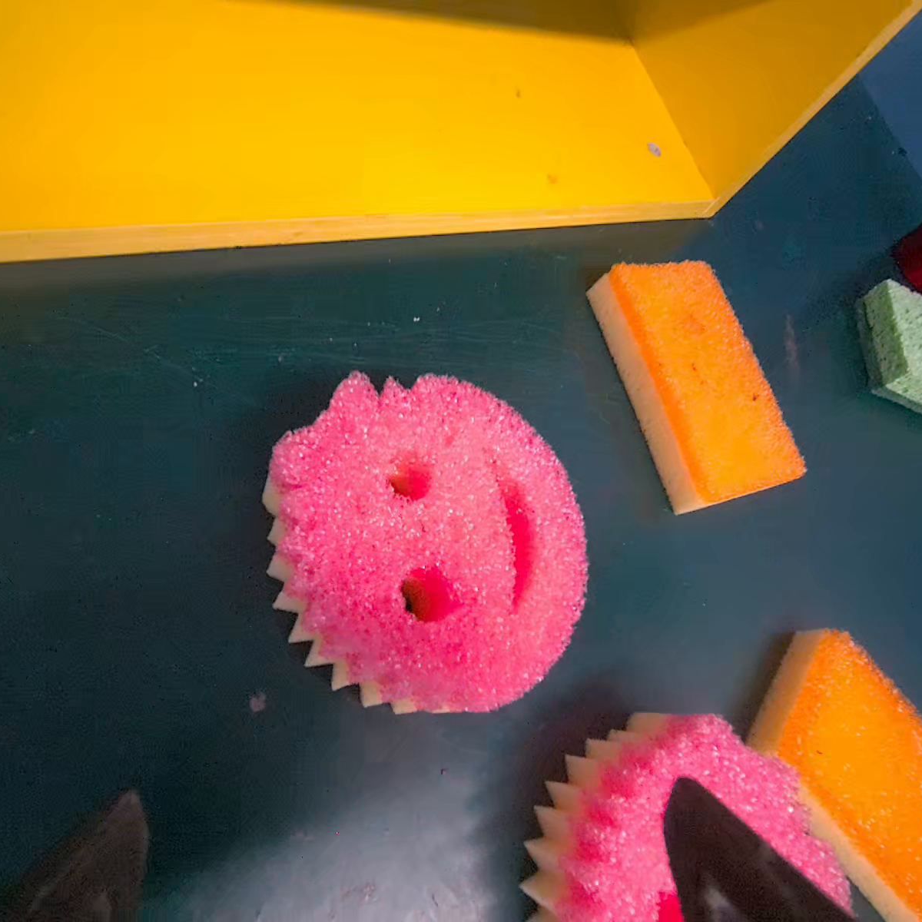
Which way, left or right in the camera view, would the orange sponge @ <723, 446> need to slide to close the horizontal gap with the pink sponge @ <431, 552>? left
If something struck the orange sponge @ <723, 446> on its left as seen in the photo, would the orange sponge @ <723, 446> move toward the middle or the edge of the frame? the edge
